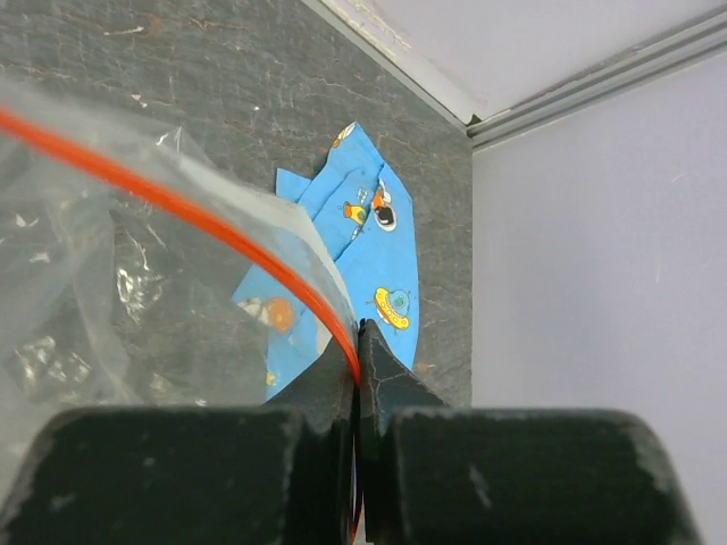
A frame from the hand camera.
Is the spot at pixel x=123, y=204 more than 56 centimeters from where the picture was taken?
Answer: nope
Is the spot at pixel x=657, y=223 more than 24 centimeters from where the picture was taken?
Answer: yep
Is the spot at pixel x=594, y=162 more than 40 centimeters from where the picture was taken?
Answer: yep
Is the spot at pixel x=591, y=122 more than 100 centimeters from where the picture was taken?
Answer: nope
Is the spot at pixel x=152, y=241 more than 20 centimeters from where the picture was taken?
Answer: yep
Is the spot at pixel x=693, y=279 more than 110 centimeters from where the picture was taken?
Answer: nope
is the camera less than 6 centimeters away from the spot at pixel x=345, y=367
Answer: nope
